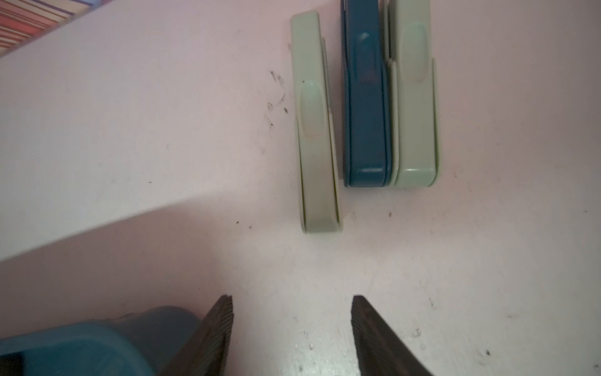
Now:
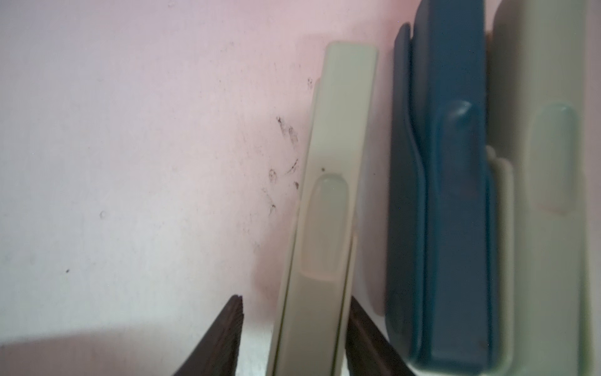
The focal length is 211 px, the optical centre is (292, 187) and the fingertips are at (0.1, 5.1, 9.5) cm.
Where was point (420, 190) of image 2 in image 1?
[346, 83]
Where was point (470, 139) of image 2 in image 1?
[370, 50]
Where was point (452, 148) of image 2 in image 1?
[361, 57]
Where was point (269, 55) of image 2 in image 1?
[262, 34]
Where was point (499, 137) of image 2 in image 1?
[391, 52]
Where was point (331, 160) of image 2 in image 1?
[307, 76]
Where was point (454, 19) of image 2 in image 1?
out of view
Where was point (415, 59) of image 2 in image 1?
[346, 20]
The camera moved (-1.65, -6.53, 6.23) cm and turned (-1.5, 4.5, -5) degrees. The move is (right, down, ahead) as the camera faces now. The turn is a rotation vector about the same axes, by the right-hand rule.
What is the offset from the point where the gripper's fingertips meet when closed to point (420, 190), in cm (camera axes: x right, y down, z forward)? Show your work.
Match in image 1: (346, 83)
Lens distortion: small, but non-square pixels can throw off triangulation
Depth ≈ 7.7 cm
Right of the camera = (x - centre x) · depth / focal length = (420 - 292) · 7.7 / 211 = 4.7 cm
Down from the camera = (y - centre y) · depth / focal length = (190 - 187) · 7.7 / 211 = 0.1 cm
From the fingertips = (right, down, depth) - fingertips = (4.7, 0.1, 7.7) - (0.1, 5.1, 9.5) = (4.6, -5.0, -1.8) cm
Between the fingers? no
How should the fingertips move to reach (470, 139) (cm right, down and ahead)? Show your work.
Match in image 1: (370, 50)
Lens distortion: small
Corrected for the turn = (370, 50) rotated by (1.5, -4.5, 5) degrees = (364, 53)
Disparity in x = 364 - 470 = -106 px
Pixels from centre = 364 - 292 = 72 px
Depth = (focal length · move right - pixels from centre · move ahead) / disparity = (211 · (-1.65) - 72 · 6.23) / (-106) = (-348.15 - 448.56) / (-106) = -796.71 / (-106) = 7.5 cm
Right of the camera = (x - centre x) · depth / focal length = (470 - 292) · 7.5 / 211 = 6.3 cm
Down from the camera = (y - centre y) · depth / focal length = (139 - 187) · 7.5 / 211 = -1.7 cm
From the fingertips = (right, down, depth) - fingertips = (6.3, -1.7, 7.5) - (0.1, 5.1, 9.5) = (6.2, -6.8, -2.0) cm
Between the fingers? no
